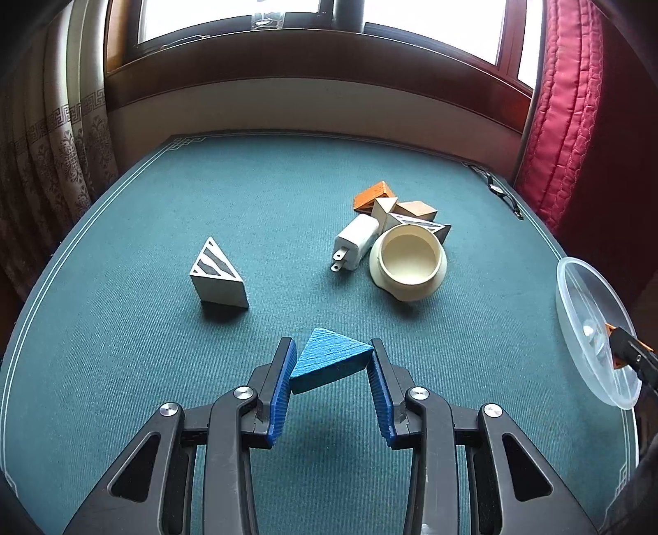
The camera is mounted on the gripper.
larger camera distance point (531, 394) or point (345, 79) ... Point (345, 79)
closest between point (186, 319) and point (265, 427) ... Point (265, 427)
point (227, 321) / point (265, 427) distance ... 4.4 in
estimated 3D distance, point (248, 68) to point (186, 319) ... 18.8 in
lens-to-point (227, 321) distance ... 6.4 in
distance from point (531, 394) to point (306, 83) ... 22.5 in
depth to point (248, 68) ... 13.7 in
distance from camera to point (306, 83) ... 15.2 in
